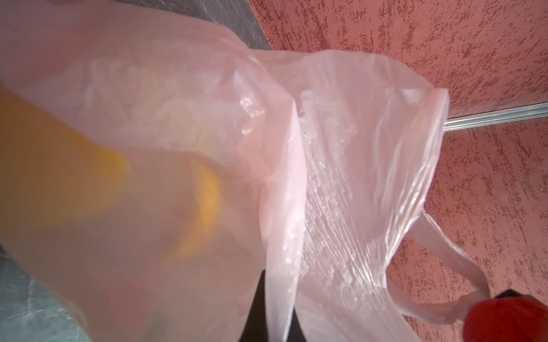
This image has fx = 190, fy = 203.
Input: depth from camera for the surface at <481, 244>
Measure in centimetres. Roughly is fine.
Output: 65
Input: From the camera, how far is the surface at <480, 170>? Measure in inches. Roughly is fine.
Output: 28
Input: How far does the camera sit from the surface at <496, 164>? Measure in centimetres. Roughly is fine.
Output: 70
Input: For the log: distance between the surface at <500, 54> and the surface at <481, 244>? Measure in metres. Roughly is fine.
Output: 0.55
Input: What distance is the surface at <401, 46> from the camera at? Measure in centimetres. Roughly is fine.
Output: 50
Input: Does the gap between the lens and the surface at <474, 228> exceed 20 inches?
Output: Yep
